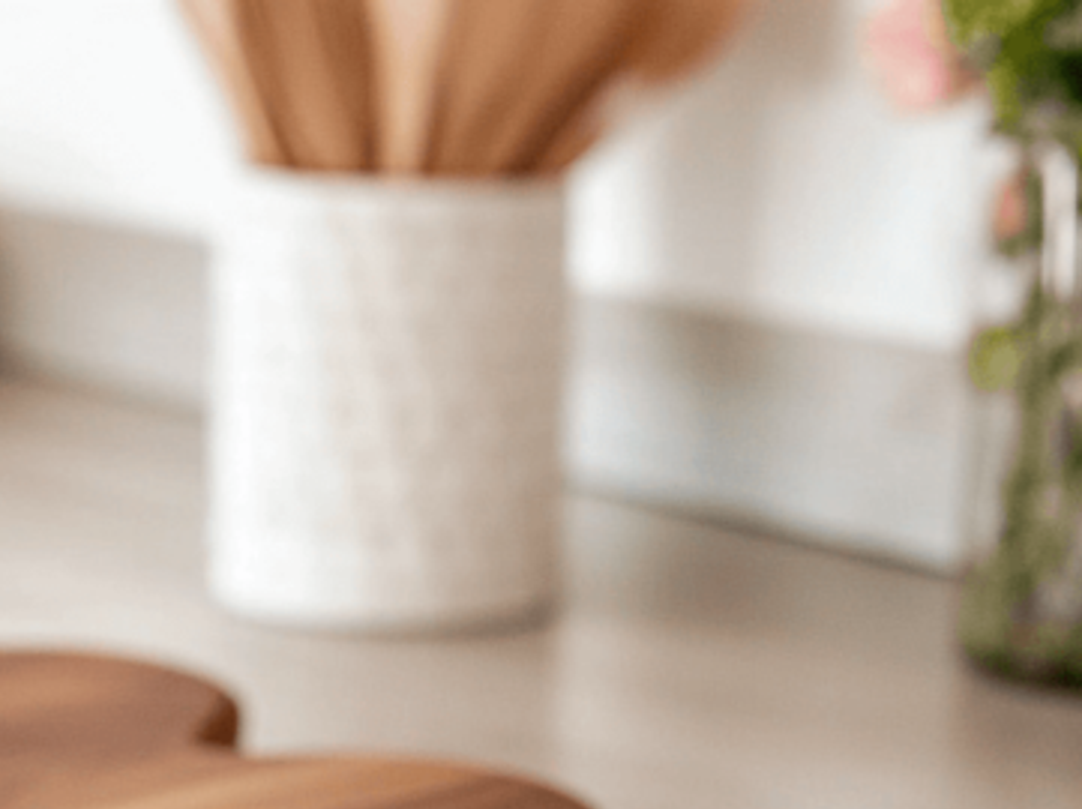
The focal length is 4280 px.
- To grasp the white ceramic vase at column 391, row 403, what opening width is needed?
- Roughly 0.11m.
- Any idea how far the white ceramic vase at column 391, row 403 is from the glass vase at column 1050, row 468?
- I'd say 0.21m.
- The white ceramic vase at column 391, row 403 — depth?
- It's about 1.35m away.
